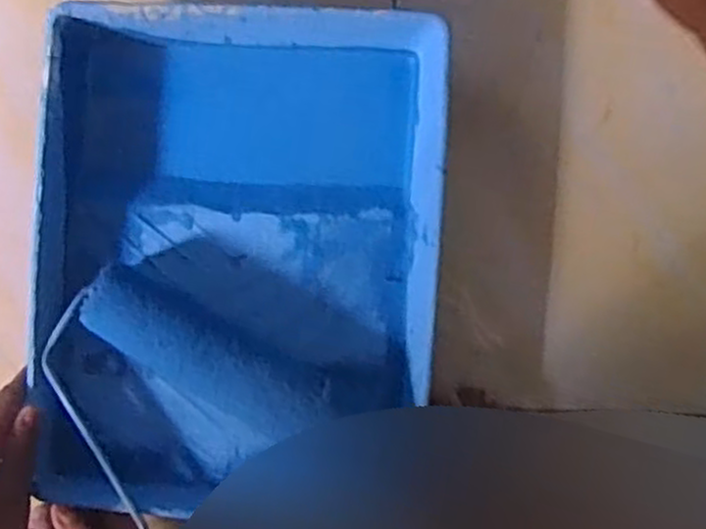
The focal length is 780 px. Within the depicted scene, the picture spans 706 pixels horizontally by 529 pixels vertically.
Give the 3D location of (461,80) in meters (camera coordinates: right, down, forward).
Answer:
(0.077, -0.136, 0.607)

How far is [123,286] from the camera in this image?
0.53 metres

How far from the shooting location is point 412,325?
55.5cm

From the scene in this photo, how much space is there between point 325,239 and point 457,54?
0.562 feet

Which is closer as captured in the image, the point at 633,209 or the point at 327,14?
the point at 327,14

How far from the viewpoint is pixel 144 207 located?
0.56 meters

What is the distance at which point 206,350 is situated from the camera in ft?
1.83

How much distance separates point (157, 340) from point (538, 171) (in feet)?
1.00

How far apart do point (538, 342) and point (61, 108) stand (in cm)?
38.4

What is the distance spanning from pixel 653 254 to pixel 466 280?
132 millimetres

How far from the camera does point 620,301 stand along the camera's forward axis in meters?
0.61

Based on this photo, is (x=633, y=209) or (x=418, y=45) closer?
(x=418, y=45)

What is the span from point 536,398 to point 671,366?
0.10 meters

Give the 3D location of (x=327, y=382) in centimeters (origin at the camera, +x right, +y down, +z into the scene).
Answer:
(-2.0, 8.4, 56.5)

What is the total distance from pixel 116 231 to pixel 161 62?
0.416 feet

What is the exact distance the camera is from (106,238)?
1.804ft

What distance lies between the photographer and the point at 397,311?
56.6 cm

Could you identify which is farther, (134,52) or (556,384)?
(556,384)

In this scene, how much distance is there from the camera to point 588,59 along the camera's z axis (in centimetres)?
59.8

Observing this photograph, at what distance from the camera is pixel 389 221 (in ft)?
1.86

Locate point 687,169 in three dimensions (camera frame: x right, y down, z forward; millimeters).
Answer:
(232, -67, 611)
